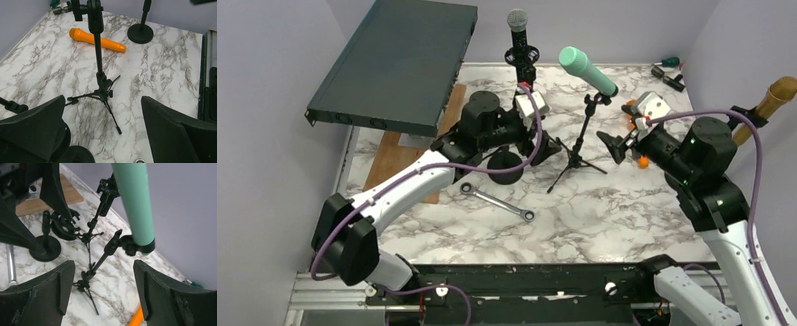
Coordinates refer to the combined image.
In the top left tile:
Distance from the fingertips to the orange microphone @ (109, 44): 39 cm.
